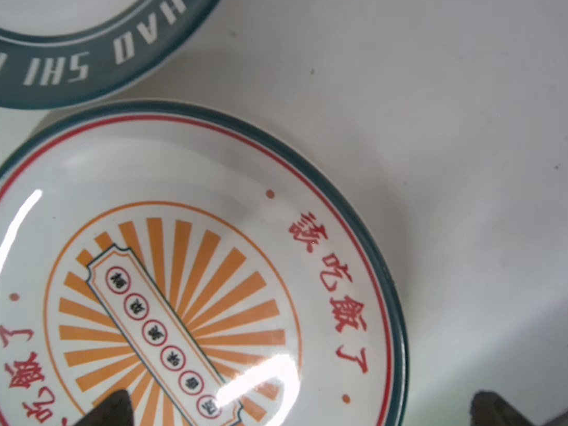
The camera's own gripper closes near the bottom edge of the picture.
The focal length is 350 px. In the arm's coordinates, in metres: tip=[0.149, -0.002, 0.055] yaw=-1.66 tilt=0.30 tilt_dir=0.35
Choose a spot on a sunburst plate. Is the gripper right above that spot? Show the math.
Sunburst plate: pixel (180, 321)
Spot straight below the gripper: (309, 325)
Gap right in the picture: about -0.054 m
Gap up in the picture: about -0.004 m
Picture right, in the arm's axes = (cos(yaw), sin(yaw)) = (cos(-1.66), sin(-1.66)) = (-0.089, -0.996)
Picture up, in the arm's axes = (-sin(yaw), cos(yaw)) = (0.996, -0.089)
Move = gap right * picture right + gap up * picture up = -0.054 * (-0.089, -0.996) + (-0.004) * (0.996, -0.089) = (0.001, 0.054) m
Goal = tip + move = (0.149, -0.002) + (0.001, 0.054) = (0.150, 0.052) m
Distance to move = sqrt(0.001^2 + 0.054^2) = 0.054 m
Lined up (within 0.02 m)? 0.054 >= 0.02, so no
